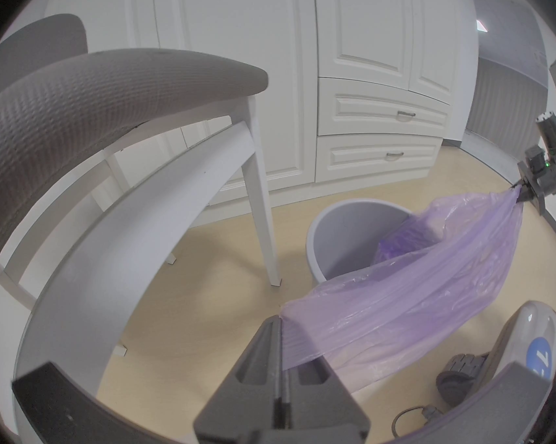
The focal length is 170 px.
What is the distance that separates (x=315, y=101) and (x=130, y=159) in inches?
22.64

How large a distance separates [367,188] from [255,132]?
71.2cm

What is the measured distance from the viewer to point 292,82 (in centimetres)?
39.4

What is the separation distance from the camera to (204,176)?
0.113m

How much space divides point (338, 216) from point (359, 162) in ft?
1.553

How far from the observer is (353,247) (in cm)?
34.0

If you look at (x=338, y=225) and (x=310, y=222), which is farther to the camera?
(x=310, y=222)

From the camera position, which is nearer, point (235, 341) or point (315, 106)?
point (235, 341)

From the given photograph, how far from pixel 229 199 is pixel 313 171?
1.059 ft

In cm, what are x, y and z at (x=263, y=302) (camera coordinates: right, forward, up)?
(-3.8, 39.9, -20.4)

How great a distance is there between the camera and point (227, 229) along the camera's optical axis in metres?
0.613

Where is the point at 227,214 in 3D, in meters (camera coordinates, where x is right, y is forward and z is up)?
(-0.195, 0.642, 0.029)

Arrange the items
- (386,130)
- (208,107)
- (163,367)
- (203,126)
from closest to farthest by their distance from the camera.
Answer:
(208,107), (163,367), (203,126), (386,130)

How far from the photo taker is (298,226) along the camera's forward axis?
1.945 ft

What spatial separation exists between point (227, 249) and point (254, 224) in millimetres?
136

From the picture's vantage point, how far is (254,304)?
0.396 metres

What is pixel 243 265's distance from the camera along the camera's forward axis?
49.0 cm

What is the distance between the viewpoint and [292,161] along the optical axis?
56.2 cm

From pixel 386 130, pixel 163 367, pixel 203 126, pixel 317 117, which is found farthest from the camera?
pixel 386 130

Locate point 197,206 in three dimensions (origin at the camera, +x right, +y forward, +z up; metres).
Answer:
(-0.053, 0.107, 0.011)

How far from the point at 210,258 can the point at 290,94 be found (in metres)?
0.551

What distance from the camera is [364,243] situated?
331 millimetres

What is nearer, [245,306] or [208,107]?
[208,107]
